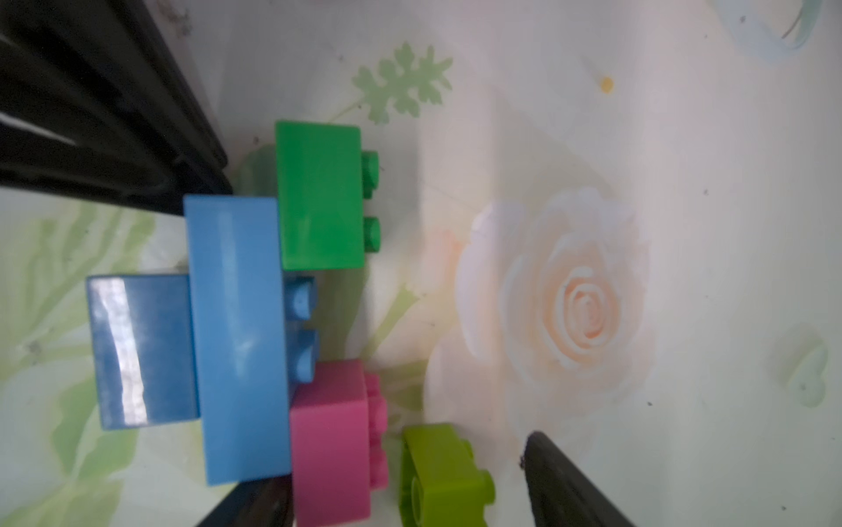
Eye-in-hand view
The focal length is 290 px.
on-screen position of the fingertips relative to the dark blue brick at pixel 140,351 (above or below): below
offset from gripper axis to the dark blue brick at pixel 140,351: left by 6.5 cm / up by 4.2 cm
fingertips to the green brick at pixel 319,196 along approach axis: 1.0 cm
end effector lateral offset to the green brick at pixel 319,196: left by 2.4 cm
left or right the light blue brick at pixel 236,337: left
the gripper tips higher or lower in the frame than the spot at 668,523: higher
